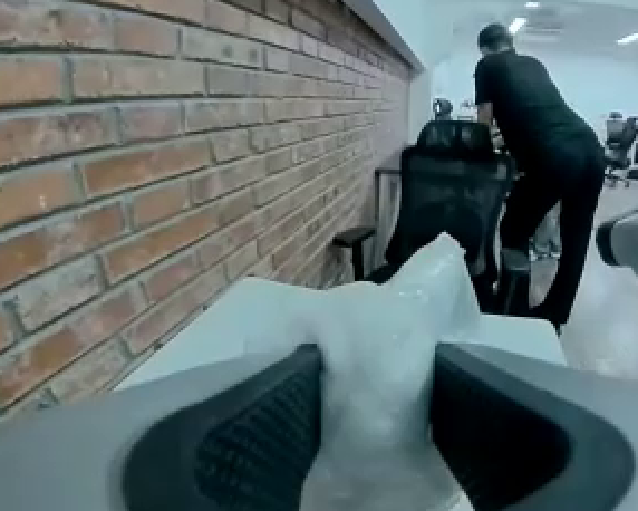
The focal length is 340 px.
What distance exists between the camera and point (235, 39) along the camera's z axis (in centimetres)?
54.0

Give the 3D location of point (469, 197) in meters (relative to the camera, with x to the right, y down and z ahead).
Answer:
(0.632, -0.231, 1.305)

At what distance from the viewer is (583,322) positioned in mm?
1628

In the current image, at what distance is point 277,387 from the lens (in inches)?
3.07

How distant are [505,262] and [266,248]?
0.735 meters

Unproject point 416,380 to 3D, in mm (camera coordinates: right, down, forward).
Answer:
(26, 35, 91)

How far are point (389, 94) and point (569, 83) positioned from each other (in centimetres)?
409.5

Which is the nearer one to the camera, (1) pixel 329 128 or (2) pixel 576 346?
(1) pixel 329 128

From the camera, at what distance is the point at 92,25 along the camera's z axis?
0.304 m

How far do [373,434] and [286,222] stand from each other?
80.7cm

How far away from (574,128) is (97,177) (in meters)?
1.513

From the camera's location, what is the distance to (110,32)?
327 millimetres

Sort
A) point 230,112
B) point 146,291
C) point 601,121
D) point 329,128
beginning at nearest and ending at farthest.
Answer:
1. point 146,291
2. point 230,112
3. point 329,128
4. point 601,121

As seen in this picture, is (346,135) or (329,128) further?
(346,135)

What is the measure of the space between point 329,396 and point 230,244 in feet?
1.977

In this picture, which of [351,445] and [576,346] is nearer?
[351,445]

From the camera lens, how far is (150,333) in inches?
19.99

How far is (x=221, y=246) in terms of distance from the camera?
2.114ft

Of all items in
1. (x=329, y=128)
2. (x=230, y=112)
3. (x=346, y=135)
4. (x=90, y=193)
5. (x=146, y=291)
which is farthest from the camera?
(x=346, y=135)

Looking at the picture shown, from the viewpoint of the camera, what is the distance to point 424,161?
1.410 m

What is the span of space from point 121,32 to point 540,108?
1.416 metres

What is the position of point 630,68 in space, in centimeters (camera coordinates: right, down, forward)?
(462.3, -261.7, 320.5)

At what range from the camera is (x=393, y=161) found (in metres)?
1.898
